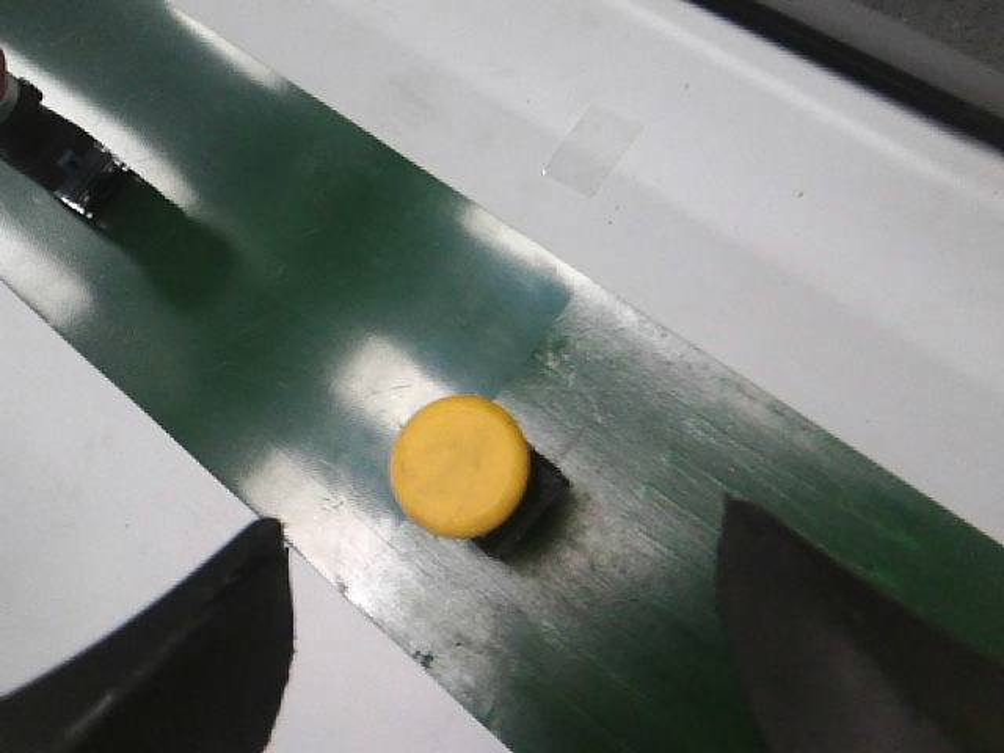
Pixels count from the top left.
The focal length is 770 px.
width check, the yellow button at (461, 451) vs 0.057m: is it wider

no

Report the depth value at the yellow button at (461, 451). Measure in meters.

0.212m

